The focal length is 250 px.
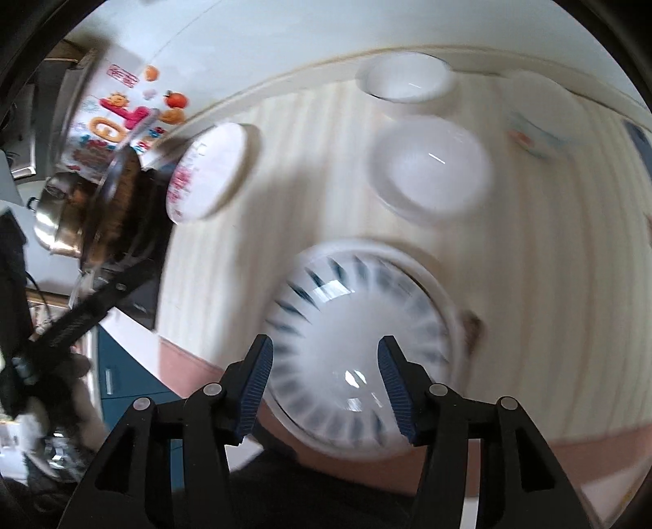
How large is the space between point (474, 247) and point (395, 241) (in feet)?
0.263

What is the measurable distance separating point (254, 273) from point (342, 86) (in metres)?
0.320

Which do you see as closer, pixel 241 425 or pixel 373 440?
pixel 241 425

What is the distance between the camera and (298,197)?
0.306 m

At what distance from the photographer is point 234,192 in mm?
362

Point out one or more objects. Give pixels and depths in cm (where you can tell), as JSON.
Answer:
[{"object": "patterned bowl", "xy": [534, 126]}, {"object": "larger white plate", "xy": [366, 332], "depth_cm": 23.7}, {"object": "brown mat", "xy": [473, 326], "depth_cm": 19.9}]

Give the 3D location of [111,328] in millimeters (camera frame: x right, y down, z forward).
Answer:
(-613, 153, 519)

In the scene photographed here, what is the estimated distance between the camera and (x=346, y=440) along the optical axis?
19.1 centimetres

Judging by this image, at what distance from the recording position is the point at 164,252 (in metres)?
0.420

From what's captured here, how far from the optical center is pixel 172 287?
15.35 inches

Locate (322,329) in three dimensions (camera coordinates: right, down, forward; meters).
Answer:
(-0.001, 0.056, 0.253)

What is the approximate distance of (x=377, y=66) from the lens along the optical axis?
9.09 inches

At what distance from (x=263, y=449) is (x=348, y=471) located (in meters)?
0.113

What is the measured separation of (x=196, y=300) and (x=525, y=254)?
0.431 m

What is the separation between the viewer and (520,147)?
196mm

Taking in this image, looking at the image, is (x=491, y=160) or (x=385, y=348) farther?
(x=491, y=160)

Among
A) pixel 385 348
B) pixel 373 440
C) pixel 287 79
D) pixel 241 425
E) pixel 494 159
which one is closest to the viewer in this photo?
pixel 241 425

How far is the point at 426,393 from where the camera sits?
0.235 feet
